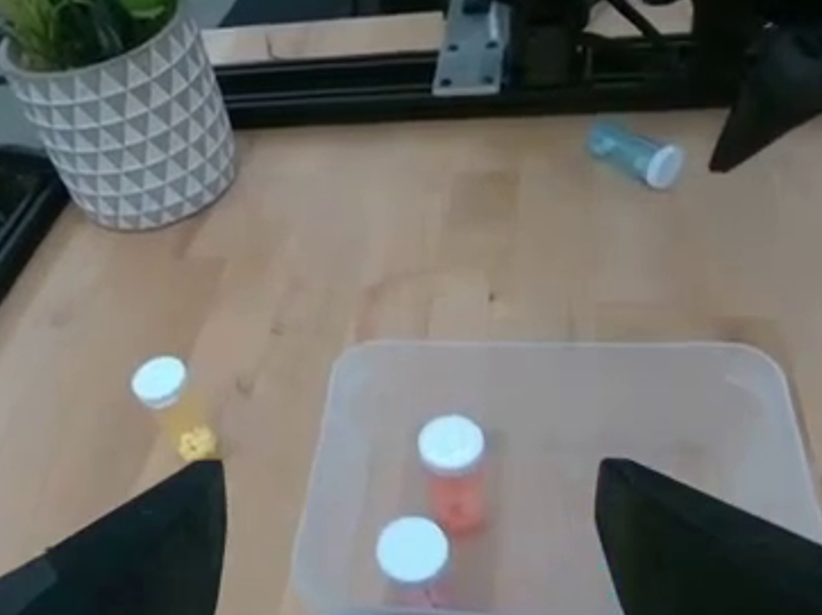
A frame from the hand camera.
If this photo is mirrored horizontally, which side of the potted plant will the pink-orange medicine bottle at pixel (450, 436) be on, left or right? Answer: left
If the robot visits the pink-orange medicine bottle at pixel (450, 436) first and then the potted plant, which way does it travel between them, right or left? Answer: left
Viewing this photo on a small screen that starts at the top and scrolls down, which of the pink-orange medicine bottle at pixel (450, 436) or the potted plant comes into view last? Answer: the pink-orange medicine bottle
